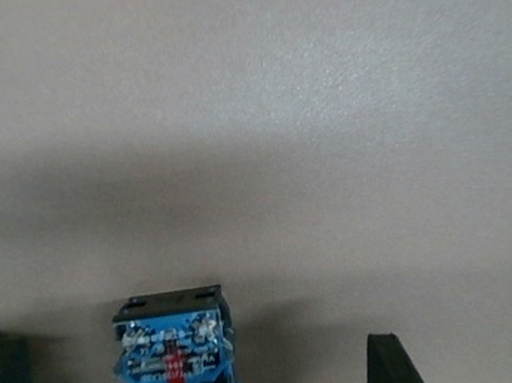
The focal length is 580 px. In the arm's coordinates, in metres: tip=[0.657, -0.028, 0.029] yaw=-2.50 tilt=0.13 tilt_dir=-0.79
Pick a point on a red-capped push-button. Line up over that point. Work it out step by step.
Red-capped push-button: pixel (177, 380)
Going straight down, the gripper lands at: (201, 333)
Gap right in the picture ≈ -0.007 m
Gap up in the picture ≈ -0.015 m
Picture right, in the arm's axes = (cos(yaw), sin(yaw)) = (cos(-2.50), sin(-2.50)) = (-0.801, -0.598)
Picture up, in the arm's axes = (-sin(yaw), cos(yaw)) = (0.598, -0.801)
Move = gap right × picture right + gap up × picture up = -0.007 × (-0.801, -0.598) + (-0.015) × (0.598, -0.801) = (-0.003, 0.016) m
Target = tip + move = (0.657, -0.028) + (-0.003, 0.016) = (0.654, -0.012) m
Distance to move = √((-0.003)² + 0.016²) = 0.016 m
Lined up to begin with (within 0.02 m)? 0.016 < 0.02, so yes
